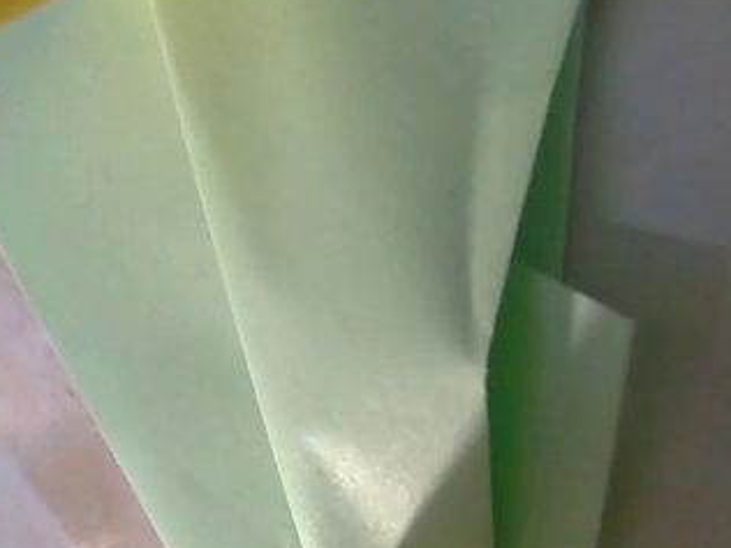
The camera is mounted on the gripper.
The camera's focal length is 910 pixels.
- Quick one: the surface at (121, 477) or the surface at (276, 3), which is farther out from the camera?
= surface at (121, 477)
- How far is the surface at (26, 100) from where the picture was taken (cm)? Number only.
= 11.0
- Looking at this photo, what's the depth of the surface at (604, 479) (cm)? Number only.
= 6.9
